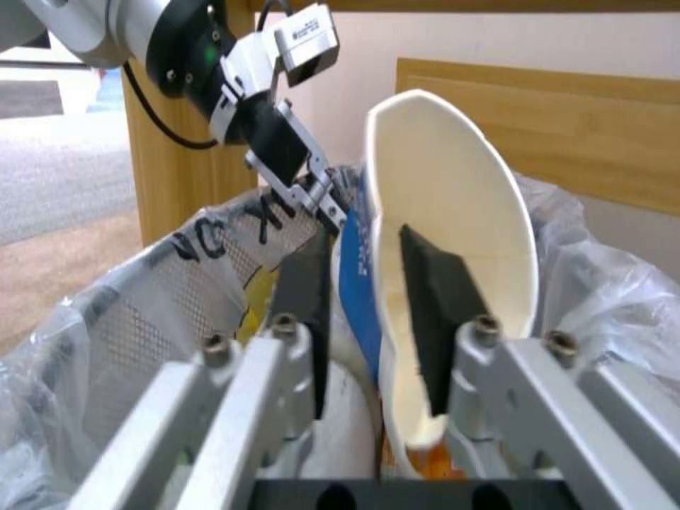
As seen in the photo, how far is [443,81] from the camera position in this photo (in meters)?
0.416

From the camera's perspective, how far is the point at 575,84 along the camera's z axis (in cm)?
35.0

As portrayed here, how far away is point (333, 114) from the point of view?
1210 mm

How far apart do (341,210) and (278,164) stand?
49 millimetres

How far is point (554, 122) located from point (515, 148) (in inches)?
1.63

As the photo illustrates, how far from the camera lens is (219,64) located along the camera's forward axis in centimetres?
23.2

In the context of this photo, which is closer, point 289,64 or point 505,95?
point 289,64

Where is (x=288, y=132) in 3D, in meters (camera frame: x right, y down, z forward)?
(-0.033, -0.058, 0.224)

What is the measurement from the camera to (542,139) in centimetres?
37.4

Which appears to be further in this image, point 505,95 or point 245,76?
point 505,95

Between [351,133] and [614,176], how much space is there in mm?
903

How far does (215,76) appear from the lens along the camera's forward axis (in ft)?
0.763

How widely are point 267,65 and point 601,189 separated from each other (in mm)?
347

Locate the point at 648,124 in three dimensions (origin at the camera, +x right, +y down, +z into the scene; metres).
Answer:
(0.296, -0.092, 0.326)

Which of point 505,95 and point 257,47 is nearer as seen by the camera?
point 257,47

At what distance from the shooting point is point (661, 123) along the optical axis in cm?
32.2

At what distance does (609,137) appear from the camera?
34.3 cm

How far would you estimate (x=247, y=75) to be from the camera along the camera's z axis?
0.228 metres

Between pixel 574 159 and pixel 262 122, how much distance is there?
1.082 ft

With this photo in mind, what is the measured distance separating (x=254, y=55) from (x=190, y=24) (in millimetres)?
45

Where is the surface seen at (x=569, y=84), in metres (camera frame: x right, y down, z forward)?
(0.237, -0.130, 0.353)
